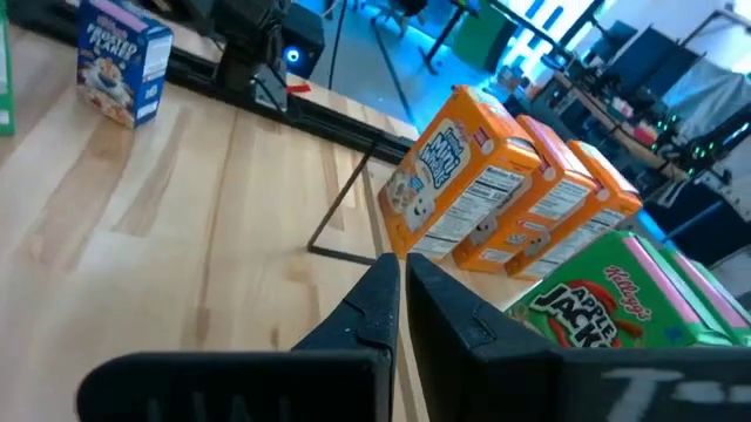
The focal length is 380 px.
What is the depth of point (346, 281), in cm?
45.8
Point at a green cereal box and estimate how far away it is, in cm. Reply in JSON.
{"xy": [614, 300], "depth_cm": 21.8}
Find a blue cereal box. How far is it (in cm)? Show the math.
Position in the image: (123, 39)
Edge pixels: (78, 63), (167, 63)
Size in pixels = 167 - 78 = 89 px
Actual size ≈ 9.2 cm
Distance = focal length · actual size / size in pixels = 380 · 9.2 / 89 = 39.3 cm
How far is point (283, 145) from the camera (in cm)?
58.1
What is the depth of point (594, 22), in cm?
410.1
